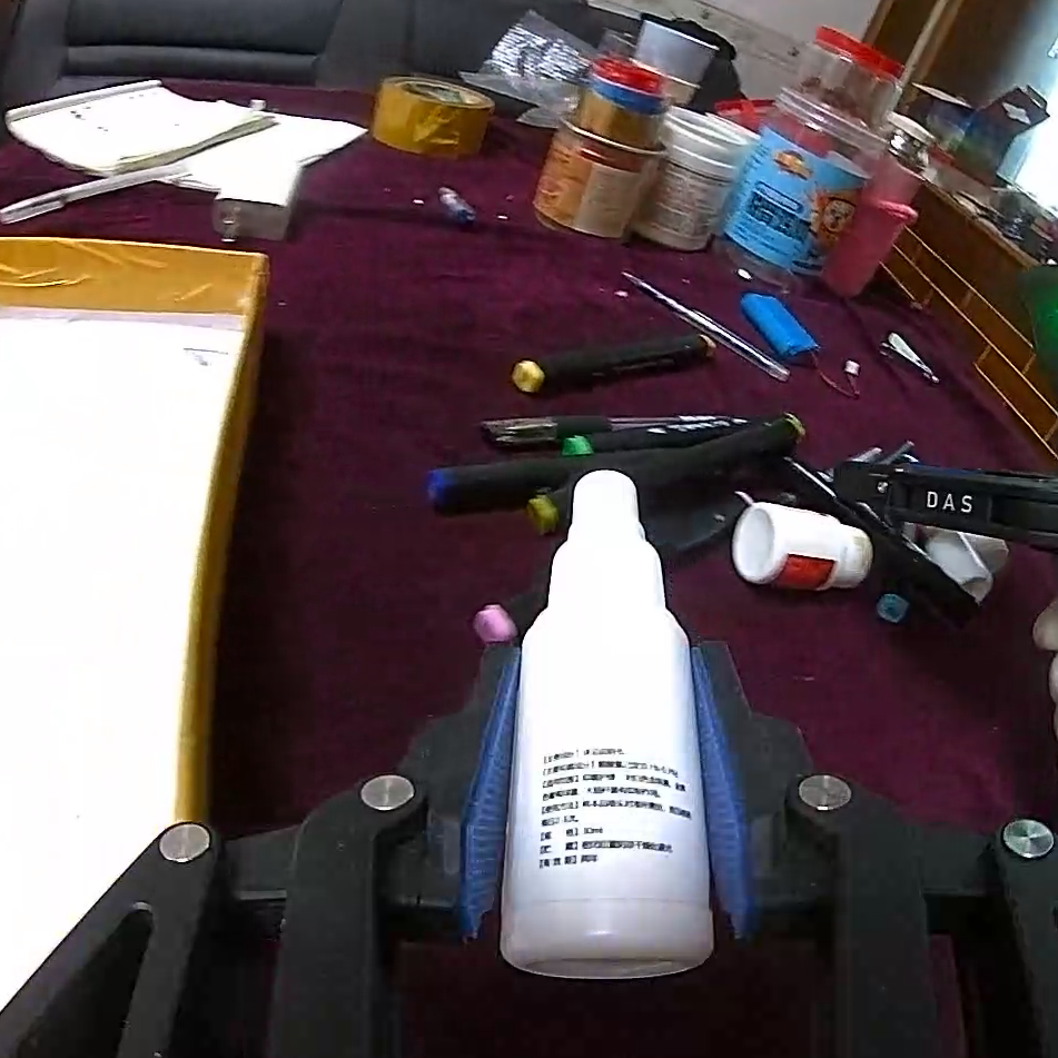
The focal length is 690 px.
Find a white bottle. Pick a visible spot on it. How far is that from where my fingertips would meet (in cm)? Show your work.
Where the fingertips would meet: pixel (603, 667), depth: about 13.1 cm
White bottle: pixel (603, 873), depth: about 8.3 cm
Forward = object depth - fingertip depth = 8.3 - 13.1 = -4.8 cm
Right of the fingertips: about 0.0 cm
Down from the fingertips: about 1.7 cm
Total distance = sqrt(forward^2 + right^2 + down^2) = sqrt((-4.8)^2 + 0.0^2 + 1.7^2) = 5.1 cm
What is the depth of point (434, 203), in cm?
46.7
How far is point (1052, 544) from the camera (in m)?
0.193
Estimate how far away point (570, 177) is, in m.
0.470
